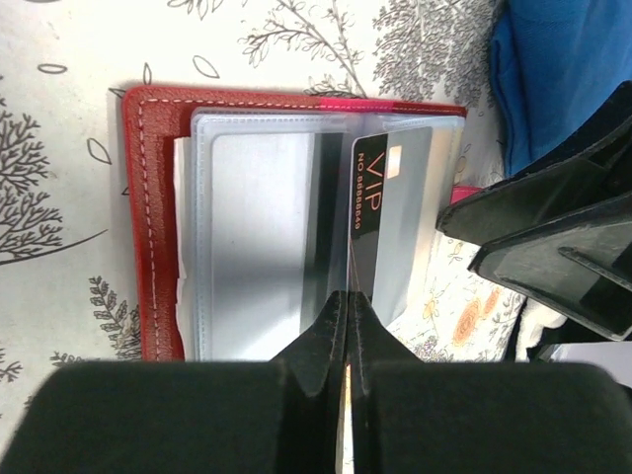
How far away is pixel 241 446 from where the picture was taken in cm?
3.0

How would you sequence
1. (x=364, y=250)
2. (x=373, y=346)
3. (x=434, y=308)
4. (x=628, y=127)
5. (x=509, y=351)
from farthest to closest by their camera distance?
(x=509, y=351) > (x=434, y=308) > (x=628, y=127) > (x=364, y=250) > (x=373, y=346)

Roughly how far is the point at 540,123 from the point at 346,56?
0.145 meters

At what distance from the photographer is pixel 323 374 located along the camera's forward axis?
0.249ft

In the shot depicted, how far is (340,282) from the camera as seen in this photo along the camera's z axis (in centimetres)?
16.9

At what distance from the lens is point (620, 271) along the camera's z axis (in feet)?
0.551

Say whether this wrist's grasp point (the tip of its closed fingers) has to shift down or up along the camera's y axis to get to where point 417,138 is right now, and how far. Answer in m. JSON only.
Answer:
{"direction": "up", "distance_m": 0.060}

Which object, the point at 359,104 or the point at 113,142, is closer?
the point at 113,142

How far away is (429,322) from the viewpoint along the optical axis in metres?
0.265

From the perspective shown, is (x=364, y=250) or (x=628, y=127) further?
(x=628, y=127)

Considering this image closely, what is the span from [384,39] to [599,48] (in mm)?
157

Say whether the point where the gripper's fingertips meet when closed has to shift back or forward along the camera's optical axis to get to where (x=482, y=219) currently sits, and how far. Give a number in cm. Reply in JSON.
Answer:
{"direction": "forward", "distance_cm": 4.5}

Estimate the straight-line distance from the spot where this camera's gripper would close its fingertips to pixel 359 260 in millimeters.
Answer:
19

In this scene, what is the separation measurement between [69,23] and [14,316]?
6.4cm

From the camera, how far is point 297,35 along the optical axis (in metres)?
0.126

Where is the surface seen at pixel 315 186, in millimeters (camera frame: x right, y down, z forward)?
(0, -17, 143)

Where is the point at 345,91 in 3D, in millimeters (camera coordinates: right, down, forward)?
(10, -50, 147)

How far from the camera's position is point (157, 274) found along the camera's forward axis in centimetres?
11.7

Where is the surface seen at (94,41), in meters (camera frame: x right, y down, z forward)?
(-0.046, -0.041, 0.093)

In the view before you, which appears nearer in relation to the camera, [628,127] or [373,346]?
[373,346]

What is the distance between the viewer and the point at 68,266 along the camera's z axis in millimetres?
105

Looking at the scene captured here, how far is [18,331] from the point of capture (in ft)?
0.337

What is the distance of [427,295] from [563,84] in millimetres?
137

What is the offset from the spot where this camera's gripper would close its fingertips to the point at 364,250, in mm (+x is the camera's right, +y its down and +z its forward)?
(7, -15, 14)

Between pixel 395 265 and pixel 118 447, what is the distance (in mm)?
166

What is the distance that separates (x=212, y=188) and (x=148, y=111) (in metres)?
0.024

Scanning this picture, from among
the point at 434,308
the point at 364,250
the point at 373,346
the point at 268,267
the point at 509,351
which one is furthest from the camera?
the point at 509,351
